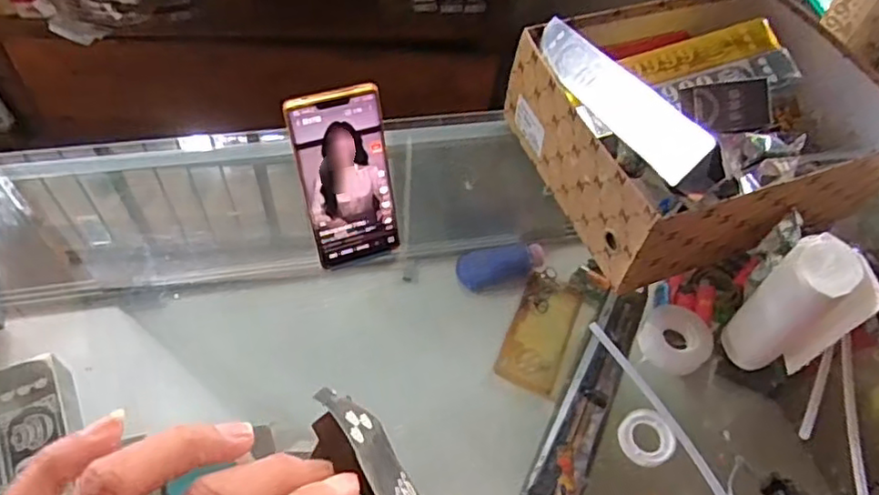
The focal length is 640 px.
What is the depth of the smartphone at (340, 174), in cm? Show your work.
Opposite edges: (328, 90), (369, 256)
Actual size across the line of sight: about 14.2 cm
Apparent size = sqrt((369 - 328)^2 + (256 - 90)^2) = 171 px
Distance from the camera = focal length * actual size / apparent size = 640 * 14.2 / 171 = 53.1 cm
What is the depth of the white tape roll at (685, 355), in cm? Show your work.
Opposite edges: (636, 340), (714, 341)
Actual size across the line of sight: about 6.7 cm
Apparent size = sqrt((714 - 636)^2 + (341 - 340)^2) = 78 px
Distance from the camera = focal length * actual size / apparent size = 640 * 6.7 / 78 = 55.0 cm
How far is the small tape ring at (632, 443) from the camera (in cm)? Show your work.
Opposite edges: (617, 438), (676, 439)
Actual size across the line of sight: about 4.6 cm
Apparent size = sqrt((676 - 617)^2 + (439 - 438)^2) = 59 px
Distance from the camera = focal length * actual size / apparent size = 640 * 4.6 / 59 = 49.9 cm
